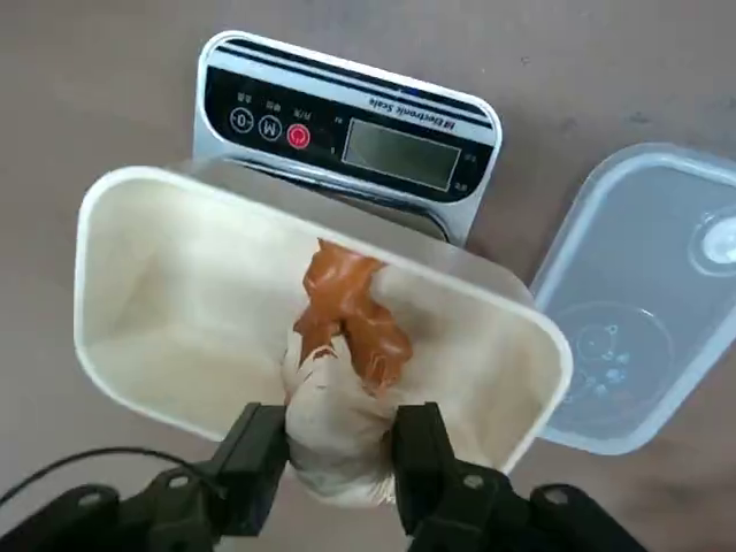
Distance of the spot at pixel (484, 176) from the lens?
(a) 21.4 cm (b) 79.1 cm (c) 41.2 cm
(a) 21.4 cm
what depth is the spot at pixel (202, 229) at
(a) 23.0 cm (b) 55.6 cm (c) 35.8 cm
(a) 23.0 cm
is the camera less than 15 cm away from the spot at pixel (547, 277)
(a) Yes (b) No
(b) No
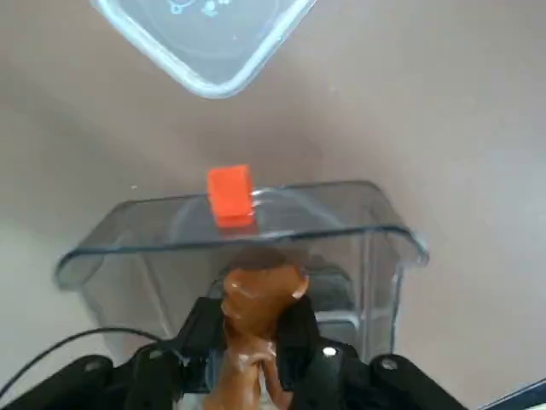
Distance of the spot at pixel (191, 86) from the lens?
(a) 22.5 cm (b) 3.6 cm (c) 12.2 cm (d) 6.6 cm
(a) 22.5 cm
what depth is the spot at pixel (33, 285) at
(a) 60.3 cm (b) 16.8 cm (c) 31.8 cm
(c) 31.8 cm
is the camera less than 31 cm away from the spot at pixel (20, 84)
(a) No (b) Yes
(b) Yes
